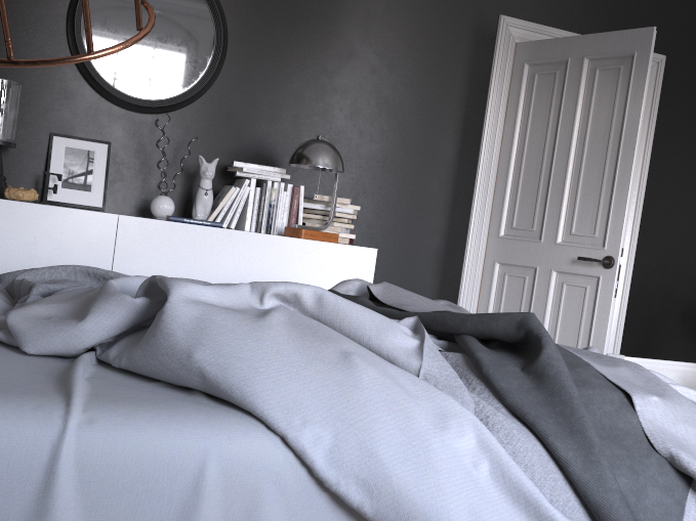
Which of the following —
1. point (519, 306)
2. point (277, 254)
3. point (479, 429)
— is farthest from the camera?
point (519, 306)

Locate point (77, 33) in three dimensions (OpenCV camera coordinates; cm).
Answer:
(-152, -127, 509)

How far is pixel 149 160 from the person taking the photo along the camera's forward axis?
5.34 meters

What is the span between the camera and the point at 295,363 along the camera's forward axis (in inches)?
70.8

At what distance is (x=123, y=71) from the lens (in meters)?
5.22

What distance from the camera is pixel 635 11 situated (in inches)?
258

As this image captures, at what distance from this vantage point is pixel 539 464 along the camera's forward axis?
71.6 inches

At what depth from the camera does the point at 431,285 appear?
611 cm

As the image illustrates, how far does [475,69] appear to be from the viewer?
6.10m

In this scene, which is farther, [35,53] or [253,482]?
[35,53]

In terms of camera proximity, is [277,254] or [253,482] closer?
[253,482]

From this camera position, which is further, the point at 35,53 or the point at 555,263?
the point at 555,263

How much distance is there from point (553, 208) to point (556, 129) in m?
0.51

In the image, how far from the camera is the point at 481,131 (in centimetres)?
616

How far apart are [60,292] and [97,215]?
2385 millimetres

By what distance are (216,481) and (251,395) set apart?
17 cm

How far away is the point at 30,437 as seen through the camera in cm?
151

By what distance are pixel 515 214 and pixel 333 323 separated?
421cm

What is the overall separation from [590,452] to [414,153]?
4304mm

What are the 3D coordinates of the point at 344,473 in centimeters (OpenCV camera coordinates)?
(-1, 40, 169)

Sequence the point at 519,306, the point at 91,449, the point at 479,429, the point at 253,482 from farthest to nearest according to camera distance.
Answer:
the point at 519,306 → the point at 479,429 → the point at 253,482 → the point at 91,449

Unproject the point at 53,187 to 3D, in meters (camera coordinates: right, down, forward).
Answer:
(-1.61, -0.40, 4.94)

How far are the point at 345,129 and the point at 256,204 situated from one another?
90cm
